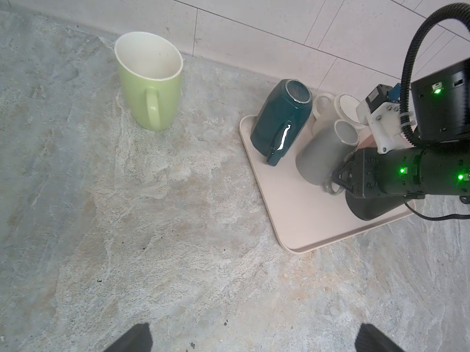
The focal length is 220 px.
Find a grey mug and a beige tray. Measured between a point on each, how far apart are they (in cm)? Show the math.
Grey mug: pixel (333, 144), depth ≈ 35.4 cm
Beige tray: pixel (313, 219), depth ≈ 40.6 cm
Offset across the image ≈ 11.8 cm
Depth offset = 40.6 - 35.4 = 5.2 cm
Total distance = sqrt(offset across the image^2 + depth offset^2) = sqrt(11.8^2 + 5.2^2) = 12.9 cm
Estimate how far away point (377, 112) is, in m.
0.33
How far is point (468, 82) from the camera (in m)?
0.19
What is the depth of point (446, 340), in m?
0.41
